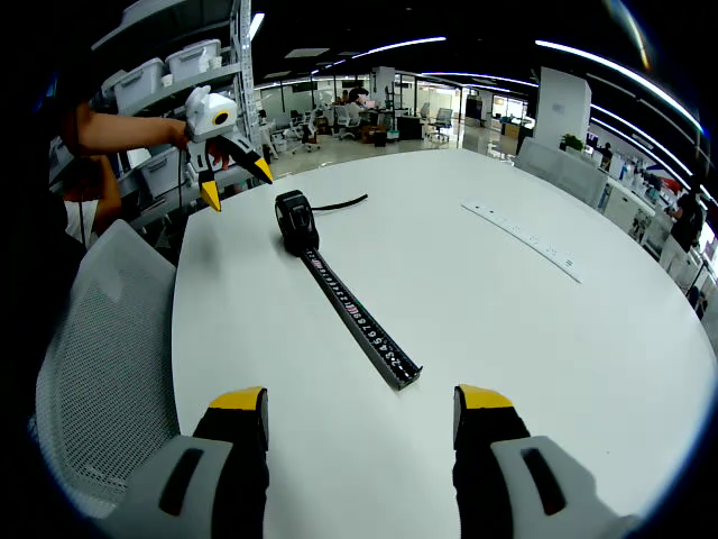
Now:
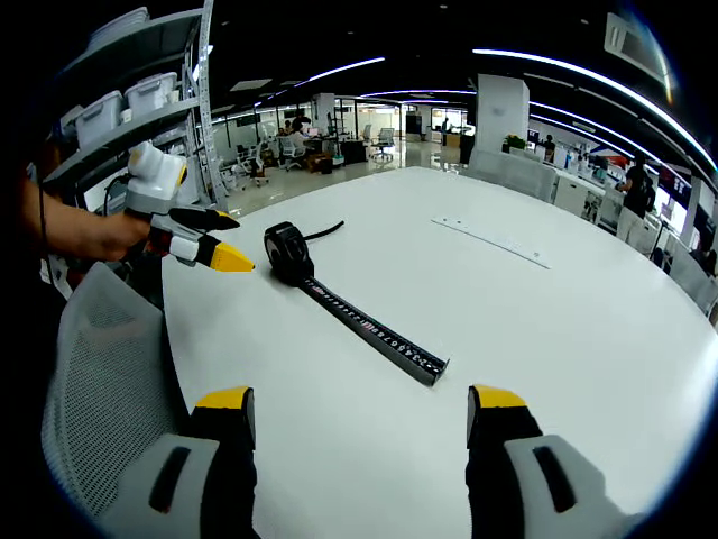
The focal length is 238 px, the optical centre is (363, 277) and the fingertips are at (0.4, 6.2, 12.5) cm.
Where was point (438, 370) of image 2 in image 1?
[408, 375]
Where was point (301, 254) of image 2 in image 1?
[304, 225]
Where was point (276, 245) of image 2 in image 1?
[282, 212]
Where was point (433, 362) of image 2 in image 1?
[406, 364]
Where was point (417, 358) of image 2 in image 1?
[391, 356]
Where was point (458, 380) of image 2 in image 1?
[430, 391]
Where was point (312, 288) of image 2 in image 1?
[311, 260]
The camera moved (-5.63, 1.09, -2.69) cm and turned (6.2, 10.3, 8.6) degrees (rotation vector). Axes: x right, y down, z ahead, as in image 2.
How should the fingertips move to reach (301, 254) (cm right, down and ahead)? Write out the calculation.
Same point in image 1: (304, 225)
Lens distortion: small
Without the rotation = (304, 225) rotated by (-6.2, -10.3, -8.6) degrees = (252, 262)
Disparity in x = 252 - 301 = -49 px
Pixels from centre = 252 - 363 = -111 px
Depth = (focal length * move right - pixels from centre * move ahead) / disparity = (238 * (-5.63) - (-111) * (-2.69)) / (-49) = (-1339.94 - 298.59) / (-49) = -1638.53 / (-49) = 33.4 cm
Right of the camera ~ -9.0 cm
Down from the camera ~ -3.3 cm
Offset = (right, down, depth) - fingertips = (-9.0, -3.3, 33.4) - (0.4, 6.2, 12.5) = (-9.4, -9.5, 20.9) cm
Between the fingers? no
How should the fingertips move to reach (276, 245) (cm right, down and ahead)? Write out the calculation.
Same point in image 1: (282, 212)
Lens distortion: small
Without the rotation = (282, 212) rotated by (-6.2, -10.3, -8.6) degrees = (225, 251)
Disparity in x = 225 - 276 = -51 px
Pixels from centre = 225 - 363 = -138 px
Depth = (focal length * move right - pixels from centre * move ahead) / disparity = (238 * (-5.63) - (-138) * (-2.69)) / (-51) = (-1339.94 - 371.22) / (-51) = -1711.16 / (-51) = 33.6 cm
Right of the camera ~ -13.0 cm
Down from the camera ~ -4.7 cm
Offset = (right, down, depth) - fingertips = (-13.0, -4.7, 33.6) - (0.4, 6.2, 12.5) = (-13.4, -10.9, 21.1) cm
Between the fingers? no
